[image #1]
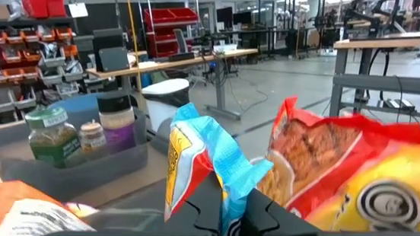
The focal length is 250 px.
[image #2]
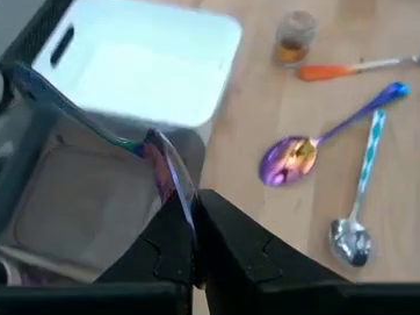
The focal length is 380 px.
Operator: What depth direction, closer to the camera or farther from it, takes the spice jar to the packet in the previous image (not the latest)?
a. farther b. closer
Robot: b. closer
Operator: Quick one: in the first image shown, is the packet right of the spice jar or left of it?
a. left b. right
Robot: b. right
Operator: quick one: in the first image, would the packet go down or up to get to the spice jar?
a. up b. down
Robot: a. up
